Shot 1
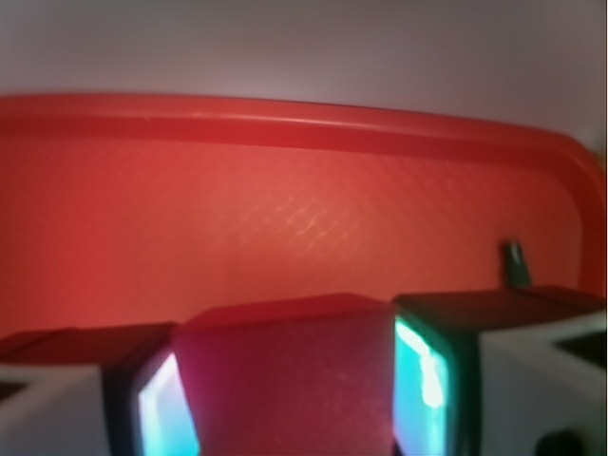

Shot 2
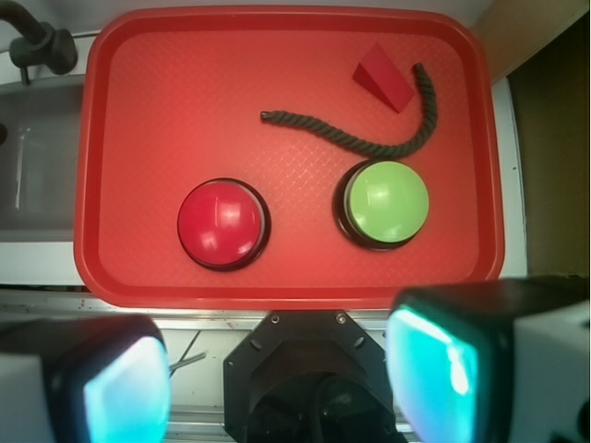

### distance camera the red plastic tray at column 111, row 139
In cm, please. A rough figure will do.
30

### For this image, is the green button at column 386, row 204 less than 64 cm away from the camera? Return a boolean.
True

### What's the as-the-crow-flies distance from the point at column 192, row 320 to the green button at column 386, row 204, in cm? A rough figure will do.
22

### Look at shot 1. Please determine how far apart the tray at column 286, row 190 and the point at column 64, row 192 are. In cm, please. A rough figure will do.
11

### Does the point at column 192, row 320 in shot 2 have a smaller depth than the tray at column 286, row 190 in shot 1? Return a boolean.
False

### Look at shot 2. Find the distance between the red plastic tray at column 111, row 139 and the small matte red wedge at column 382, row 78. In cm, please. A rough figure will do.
28

